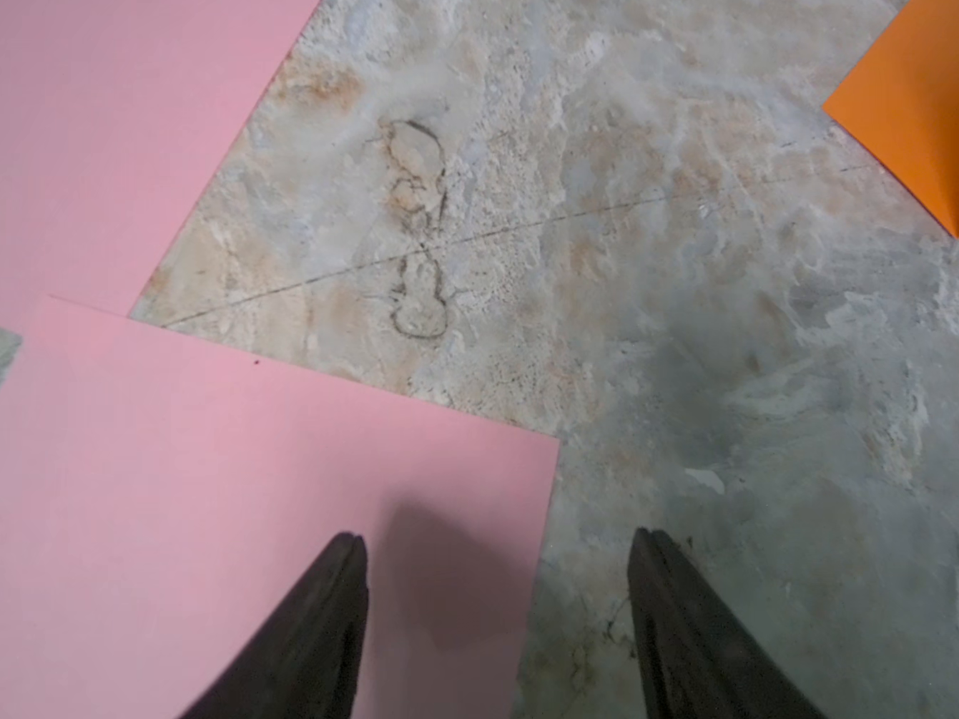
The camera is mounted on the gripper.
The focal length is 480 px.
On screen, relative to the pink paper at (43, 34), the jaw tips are lower.
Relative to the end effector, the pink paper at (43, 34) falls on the left.
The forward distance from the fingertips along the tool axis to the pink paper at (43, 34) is 7.4 cm.
